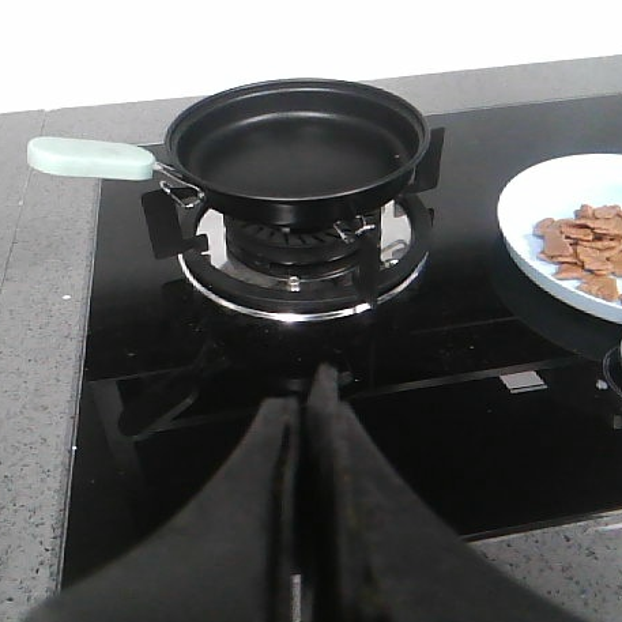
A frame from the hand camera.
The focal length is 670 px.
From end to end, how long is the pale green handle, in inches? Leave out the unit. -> 2.5
